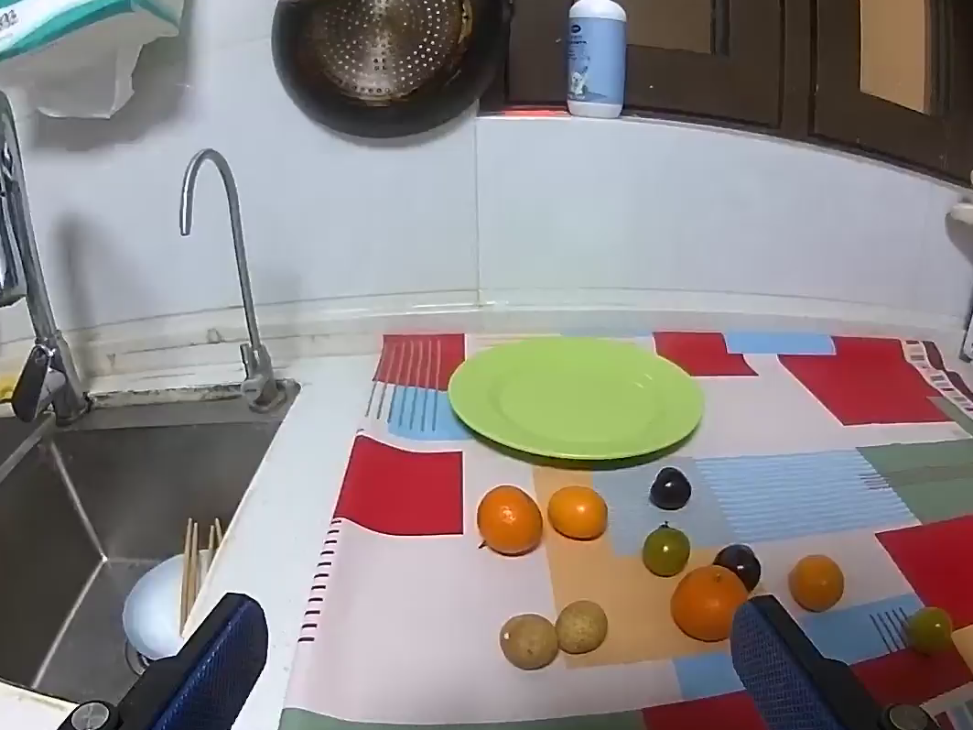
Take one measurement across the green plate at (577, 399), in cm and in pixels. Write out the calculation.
Physical size ≈ 21.4 cm
Edge pixels: (448, 397), (704, 403)
Size in the image = sqrt((704 - 448)^2 + (403 - 397)^2) = 256 px
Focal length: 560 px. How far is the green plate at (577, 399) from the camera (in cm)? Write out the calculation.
Distance from the camera = focal length * physical size / size in the image = 560 * 21.4 / 256 = 46.8 cm
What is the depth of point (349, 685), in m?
0.247
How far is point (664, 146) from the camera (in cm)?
50.0
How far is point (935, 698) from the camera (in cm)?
21.3
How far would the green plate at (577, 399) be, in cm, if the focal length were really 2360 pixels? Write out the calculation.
Distance from the camera = focal length * physical size / size in the image = 2360 * 21.4 / 256 = 197.3 cm
